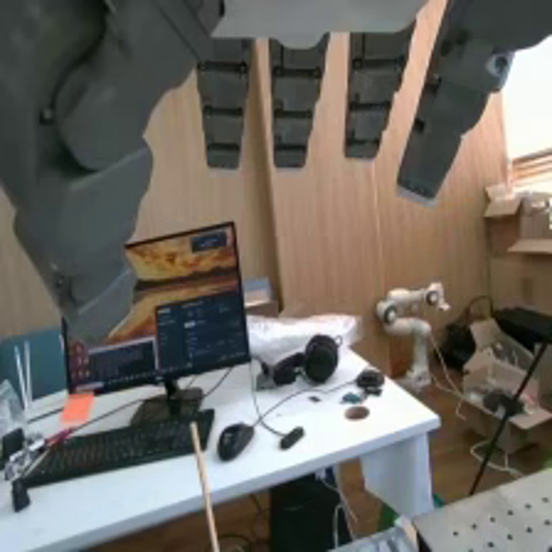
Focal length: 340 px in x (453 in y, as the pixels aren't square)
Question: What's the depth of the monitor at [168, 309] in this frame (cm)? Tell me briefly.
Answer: Roughly 98 cm from the viewpoint.

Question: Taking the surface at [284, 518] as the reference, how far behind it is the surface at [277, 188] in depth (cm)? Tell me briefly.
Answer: Approximately 149 cm.

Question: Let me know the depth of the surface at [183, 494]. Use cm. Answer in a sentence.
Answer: I'd estimate 65 cm.

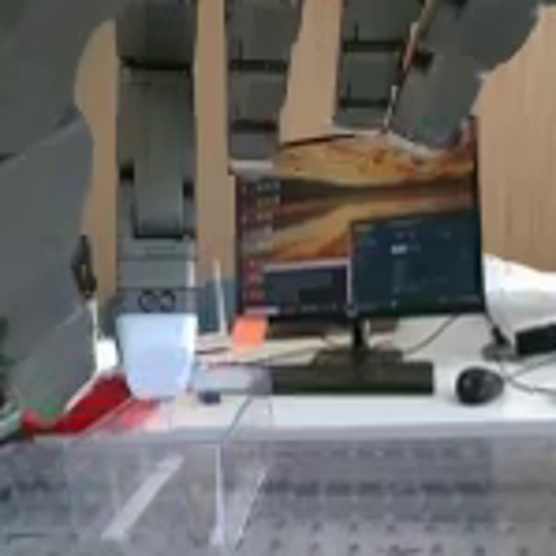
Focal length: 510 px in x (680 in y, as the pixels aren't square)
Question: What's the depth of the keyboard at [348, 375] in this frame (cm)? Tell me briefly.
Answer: Roughly 98 cm from the viewpoint.

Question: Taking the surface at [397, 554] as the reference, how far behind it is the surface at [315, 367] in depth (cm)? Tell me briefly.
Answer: Approximately 76 cm.

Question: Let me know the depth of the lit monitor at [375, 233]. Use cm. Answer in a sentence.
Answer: I'd estimate 112 cm.

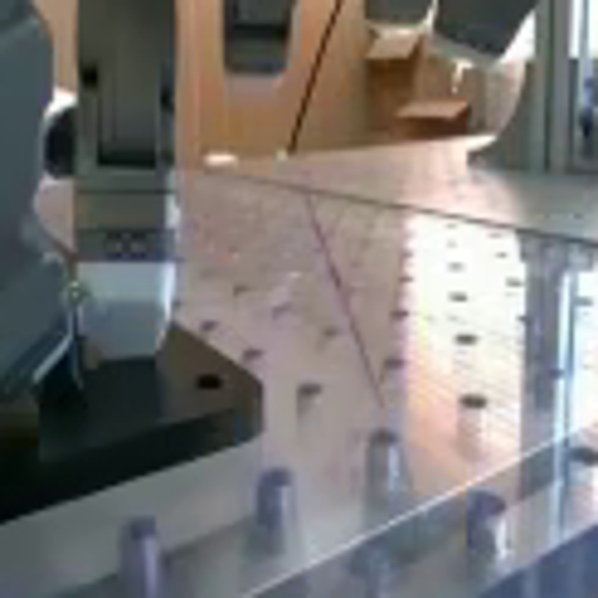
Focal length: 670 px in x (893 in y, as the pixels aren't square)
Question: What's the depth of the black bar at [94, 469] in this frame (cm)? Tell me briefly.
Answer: Roughly 11 cm from the viewpoint.

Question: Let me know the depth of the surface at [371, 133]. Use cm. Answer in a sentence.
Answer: I'd estimate 348 cm.

